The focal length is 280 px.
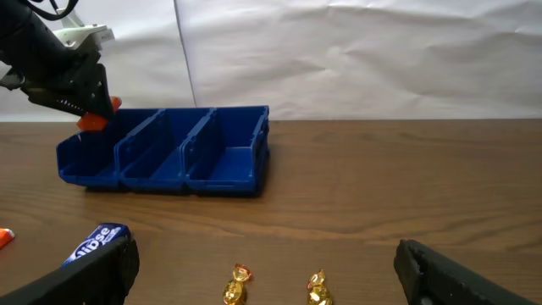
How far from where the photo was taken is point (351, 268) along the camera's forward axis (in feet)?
0.926

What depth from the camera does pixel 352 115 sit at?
588 mm

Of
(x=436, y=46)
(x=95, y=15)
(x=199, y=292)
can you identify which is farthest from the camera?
(x=95, y=15)

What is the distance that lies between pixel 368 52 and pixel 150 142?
423 mm

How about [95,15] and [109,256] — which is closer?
[109,256]

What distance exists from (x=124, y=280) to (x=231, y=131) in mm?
417

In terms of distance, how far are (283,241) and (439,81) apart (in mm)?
449

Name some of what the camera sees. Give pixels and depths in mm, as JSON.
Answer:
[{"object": "white sheet", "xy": [381, 59], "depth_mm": 524}]

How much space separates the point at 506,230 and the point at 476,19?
0.365m

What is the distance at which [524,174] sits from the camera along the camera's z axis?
39.4 centimetres

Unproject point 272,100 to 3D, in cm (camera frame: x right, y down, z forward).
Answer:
(0.6, -11.4, 57.7)

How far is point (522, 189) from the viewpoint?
368 mm

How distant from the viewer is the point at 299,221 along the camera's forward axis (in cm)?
34.6

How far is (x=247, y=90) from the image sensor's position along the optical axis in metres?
0.573

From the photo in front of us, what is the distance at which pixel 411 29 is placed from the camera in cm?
49.3

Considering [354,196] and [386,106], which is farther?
[386,106]

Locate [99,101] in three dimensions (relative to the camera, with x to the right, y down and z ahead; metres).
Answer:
(-0.228, -0.073, 0.370)

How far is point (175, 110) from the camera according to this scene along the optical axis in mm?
493
